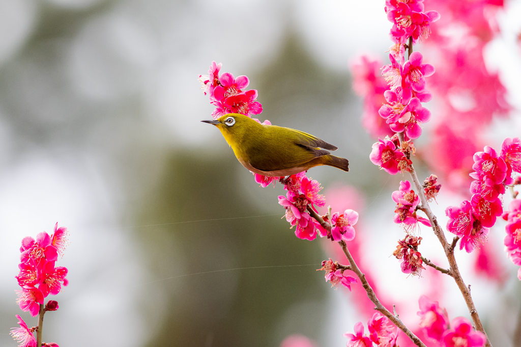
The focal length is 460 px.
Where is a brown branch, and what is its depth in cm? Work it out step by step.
Location: (446, 250)
Opposite edges: (398, 134), (489, 345)
Apparent span = sqrt((489 - 398)^2 + (345 - 134)^2) = 230 px
Physical span: about 15.2 cm
Distance from the camera = focal length * physical span / apparent span = 460 * 15.2 / 230 = 30.4 cm
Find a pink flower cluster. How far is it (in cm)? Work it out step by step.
Location: (406, 95)
Opposite edges: (402, 2), (406, 136)
Apparent span = sqrt((406 - 402)^2 + (136 - 2)^2) = 134 px
Physical span: about 9.0 cm
Distance from the camera = focal length * physical span / apparent span = 460 * 9.0 / 134 = 30.9 cm
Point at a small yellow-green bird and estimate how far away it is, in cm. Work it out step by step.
Location: (275, 147)
Opposite edges: (201, 121), (348, 168)
Apparent span = sqrt((348 - 201)^2 + (168 - 121)^2) = 154 px
Physical span: about 11.8 cm
Distance from the camera = focal length * physical span / apparent span = 460 * 11.8 / 154 = 35.2 cm
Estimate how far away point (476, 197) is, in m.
0.30
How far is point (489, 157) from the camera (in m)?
0.30
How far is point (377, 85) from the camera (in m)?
0.43
